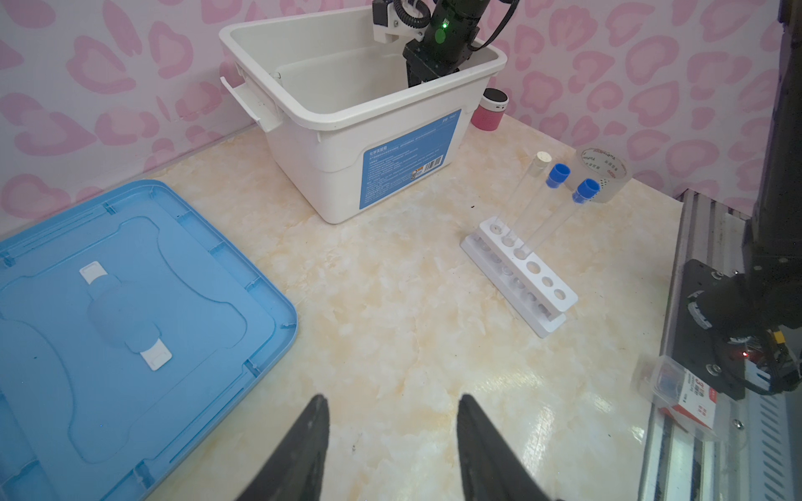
Input: Relative to the blue lid, is a leftward gripper move in the camera view a move away from or toward it?
Output: toward
Input: Which half, top or bottom, does the blue lid occupy after the frame is given a three-quarter turn anticlockwise?
Output: top
Input: If the white holed rack at [548, 299] were pushed directly toward the centre of the photo, which way would it move in the image, left or right?
Output: left
